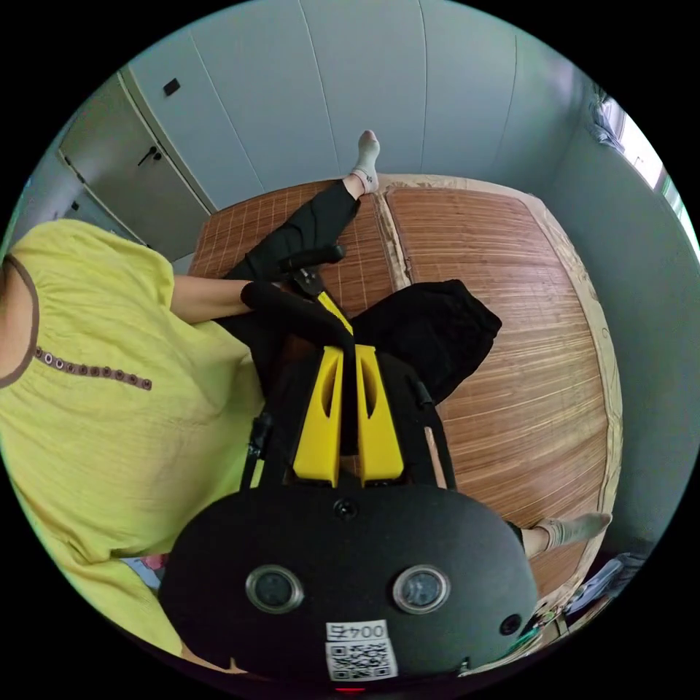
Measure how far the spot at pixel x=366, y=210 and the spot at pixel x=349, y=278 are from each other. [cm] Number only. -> 27.1
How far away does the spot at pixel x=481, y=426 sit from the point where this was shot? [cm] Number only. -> 34.4
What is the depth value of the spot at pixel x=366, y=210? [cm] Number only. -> 53.0
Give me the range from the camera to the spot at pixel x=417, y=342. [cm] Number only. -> 37.7
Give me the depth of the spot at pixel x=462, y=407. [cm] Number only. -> 36.0
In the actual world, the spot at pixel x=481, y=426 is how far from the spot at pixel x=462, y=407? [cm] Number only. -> 6.0
